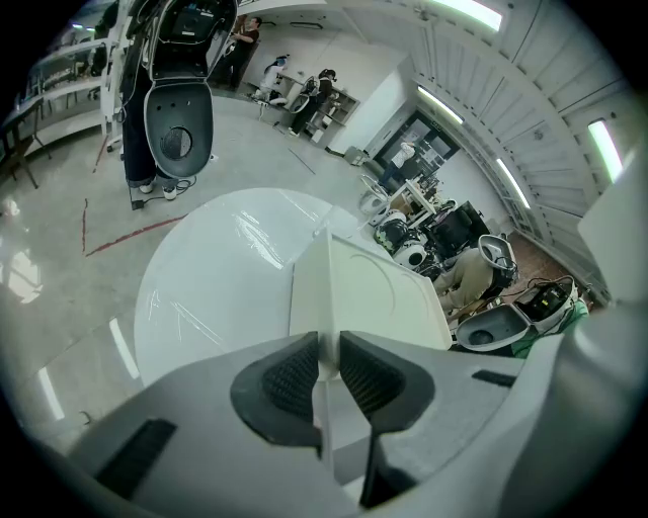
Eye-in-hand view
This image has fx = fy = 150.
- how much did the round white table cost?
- the photo doesn't show what the table cost, so i can't tell.
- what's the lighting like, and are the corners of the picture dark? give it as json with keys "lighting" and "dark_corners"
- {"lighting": "bright indoor ceiling lights", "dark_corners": true}
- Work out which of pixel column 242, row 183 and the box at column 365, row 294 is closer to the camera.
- The box at column 365, row 294.
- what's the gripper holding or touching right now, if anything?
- the edge of a pale, whitish box-like object
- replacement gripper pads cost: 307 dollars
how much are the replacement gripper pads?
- 307 dollars
